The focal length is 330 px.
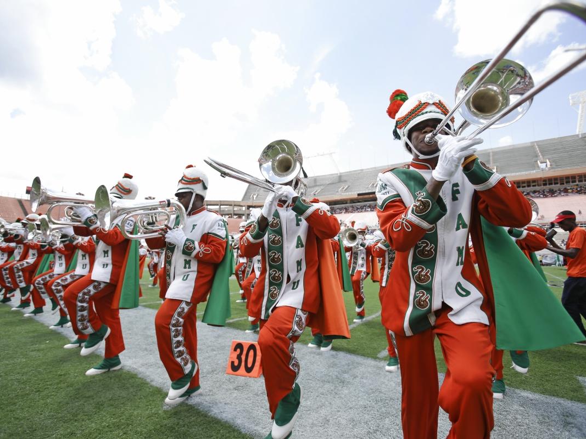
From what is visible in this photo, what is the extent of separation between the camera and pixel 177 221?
374cm

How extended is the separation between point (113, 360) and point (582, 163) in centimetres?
4733

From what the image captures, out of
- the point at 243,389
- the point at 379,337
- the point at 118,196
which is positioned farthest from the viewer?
the point at 379,337

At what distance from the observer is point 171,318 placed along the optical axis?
3253mm

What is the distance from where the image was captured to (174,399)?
312cm

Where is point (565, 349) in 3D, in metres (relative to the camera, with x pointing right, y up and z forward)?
(4.30, -2.05, 5.27)

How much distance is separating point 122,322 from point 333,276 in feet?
17.8

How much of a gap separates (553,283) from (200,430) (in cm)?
1542

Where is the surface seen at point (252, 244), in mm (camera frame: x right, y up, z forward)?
(-379, -236, 3058)

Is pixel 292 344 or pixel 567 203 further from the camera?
pixel 567 203

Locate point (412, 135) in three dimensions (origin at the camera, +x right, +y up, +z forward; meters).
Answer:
(0.80, 0.56, 2.20)

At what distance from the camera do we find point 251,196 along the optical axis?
61072 mm

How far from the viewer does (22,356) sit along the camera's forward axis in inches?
176

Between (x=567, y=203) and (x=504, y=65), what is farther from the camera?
(x=567, y=203)

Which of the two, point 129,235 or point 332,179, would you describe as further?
point 332,179

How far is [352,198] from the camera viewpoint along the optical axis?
48.1m

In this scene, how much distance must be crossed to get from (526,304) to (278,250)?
1839mm

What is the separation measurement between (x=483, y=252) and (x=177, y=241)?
2.75m

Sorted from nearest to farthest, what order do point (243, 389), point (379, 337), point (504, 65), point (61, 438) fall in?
point (504, 65) → point (61, 438) → point (243, 389) → point (379, 337)

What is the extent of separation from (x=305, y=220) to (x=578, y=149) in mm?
51204

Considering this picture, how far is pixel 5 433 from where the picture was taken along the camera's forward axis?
2559 mm

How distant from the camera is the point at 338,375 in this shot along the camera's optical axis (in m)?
3.88

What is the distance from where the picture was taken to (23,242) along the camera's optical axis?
8.30m
